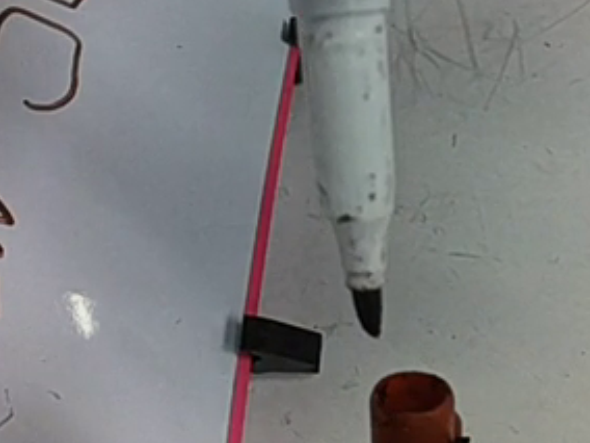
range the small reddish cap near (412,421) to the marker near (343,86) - 4.4 centimeters
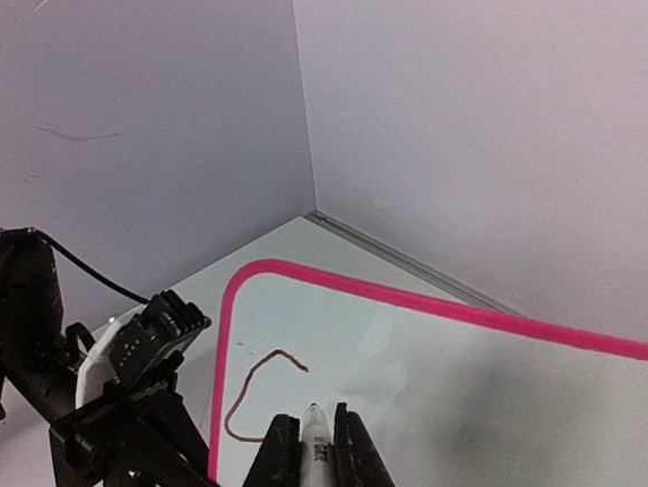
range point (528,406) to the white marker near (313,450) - 9.0 centimeters
